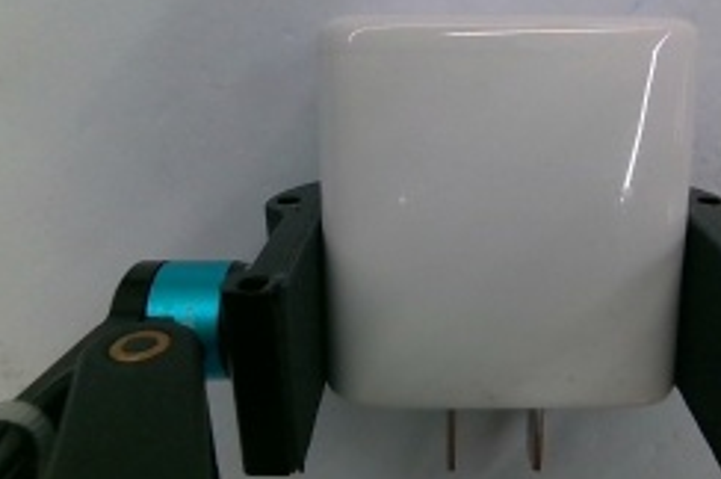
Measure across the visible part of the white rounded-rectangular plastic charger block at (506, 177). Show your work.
True size ≈ 4.2 cm
Opposite edges: (506, 19), (506, 406)
Apparent size = 406 - 19 = 387 px
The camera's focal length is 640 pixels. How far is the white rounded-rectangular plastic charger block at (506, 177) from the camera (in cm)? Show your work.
Distance from the camera = focal length × true size / apparent size = 640 × 4.2 / 387 = 6.9 cm
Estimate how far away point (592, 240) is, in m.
0.069
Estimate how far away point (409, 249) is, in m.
0.070
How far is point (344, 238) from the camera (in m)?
0.071
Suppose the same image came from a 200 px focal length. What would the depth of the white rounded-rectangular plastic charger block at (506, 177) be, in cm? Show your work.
Distance from the camera = focal length × true size / apparent size = 200 × 4.2 / 387 = 2.2 cm
